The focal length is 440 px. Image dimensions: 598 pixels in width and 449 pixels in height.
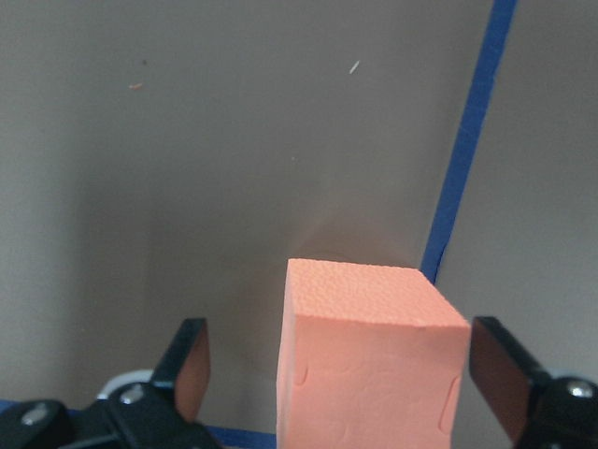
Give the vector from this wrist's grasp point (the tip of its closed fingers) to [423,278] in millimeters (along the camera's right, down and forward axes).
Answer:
(40, -15, 31)

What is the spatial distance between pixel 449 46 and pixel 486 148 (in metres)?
0.05

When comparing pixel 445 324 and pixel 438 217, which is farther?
pixel 438 217

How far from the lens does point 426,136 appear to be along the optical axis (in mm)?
191

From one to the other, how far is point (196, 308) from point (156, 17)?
0.405ft

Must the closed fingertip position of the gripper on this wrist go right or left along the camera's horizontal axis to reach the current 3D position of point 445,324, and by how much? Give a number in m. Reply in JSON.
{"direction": "right", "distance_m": 0.034}

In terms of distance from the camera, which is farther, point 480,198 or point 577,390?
point 480,198

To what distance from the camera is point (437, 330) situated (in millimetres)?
143

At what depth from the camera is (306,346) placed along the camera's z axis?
0.14 metres

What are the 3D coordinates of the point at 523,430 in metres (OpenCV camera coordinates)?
(0.039, 0.037, 0.078)

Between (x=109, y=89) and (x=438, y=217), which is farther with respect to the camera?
(x=438, y=217)

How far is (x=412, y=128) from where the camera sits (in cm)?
19.0

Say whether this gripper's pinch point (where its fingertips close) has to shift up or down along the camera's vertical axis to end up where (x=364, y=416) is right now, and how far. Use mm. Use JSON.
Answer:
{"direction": "down", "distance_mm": 26}

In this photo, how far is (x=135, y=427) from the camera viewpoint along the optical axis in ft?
0.29

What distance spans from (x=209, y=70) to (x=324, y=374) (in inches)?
4.96

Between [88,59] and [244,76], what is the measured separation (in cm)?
6.2

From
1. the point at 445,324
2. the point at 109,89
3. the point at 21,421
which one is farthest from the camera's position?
the point at 109,89

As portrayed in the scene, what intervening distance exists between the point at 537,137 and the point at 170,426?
187 mm

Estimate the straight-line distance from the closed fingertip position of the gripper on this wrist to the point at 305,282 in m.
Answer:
0.02

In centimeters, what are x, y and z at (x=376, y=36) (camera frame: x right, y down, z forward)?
(2.9, -7.7, 18.1)

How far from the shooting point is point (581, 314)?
215 mm

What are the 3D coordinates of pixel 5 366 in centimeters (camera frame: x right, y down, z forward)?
(-13.8, 6.5, 19.8)

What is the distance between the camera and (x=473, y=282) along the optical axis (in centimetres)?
20.7

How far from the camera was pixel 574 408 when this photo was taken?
0.09 meters

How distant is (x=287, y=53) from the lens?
18.0cm

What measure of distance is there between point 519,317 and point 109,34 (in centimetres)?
22.2

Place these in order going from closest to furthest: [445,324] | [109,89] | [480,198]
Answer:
[445,324] → [109,89] → [480,198]
